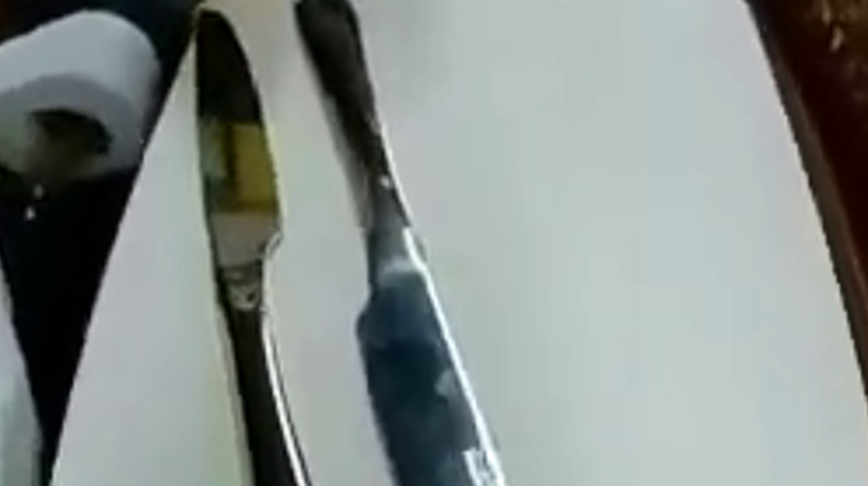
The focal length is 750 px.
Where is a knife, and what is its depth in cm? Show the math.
Position in the image: (435, 438)
Edge pixels: (365, 369), (452, 341)
Apparent span = √((452 - 365)² + (369 - 341)²) = 91 px
Physical span ≈ 1.8 cm
Distance from the camera = focal length × physical span / apparent span = 750 × 1.8 / 91 = 14.8 cm
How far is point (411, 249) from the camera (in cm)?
16.4
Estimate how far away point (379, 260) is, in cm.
16.3
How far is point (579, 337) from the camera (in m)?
0.149
